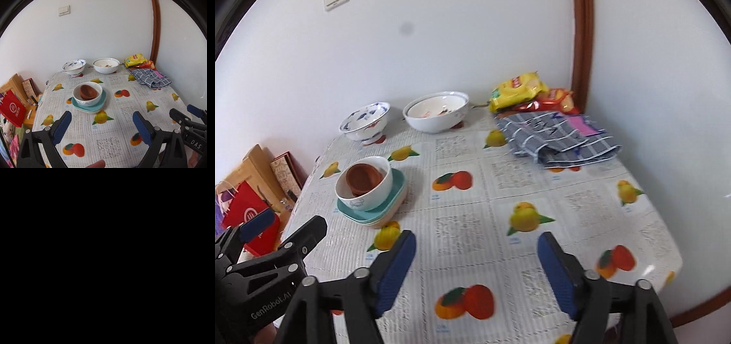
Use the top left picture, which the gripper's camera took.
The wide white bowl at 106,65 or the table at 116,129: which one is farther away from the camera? wide white bowl
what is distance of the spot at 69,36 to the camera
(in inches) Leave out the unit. 18.6
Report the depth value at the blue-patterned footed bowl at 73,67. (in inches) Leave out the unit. 23.4
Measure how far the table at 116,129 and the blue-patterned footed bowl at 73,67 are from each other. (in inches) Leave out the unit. 21.4
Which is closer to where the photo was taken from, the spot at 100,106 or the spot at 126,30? spot at 100,106
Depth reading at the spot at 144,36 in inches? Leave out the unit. 21.6
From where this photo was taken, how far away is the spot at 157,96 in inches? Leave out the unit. 15.0
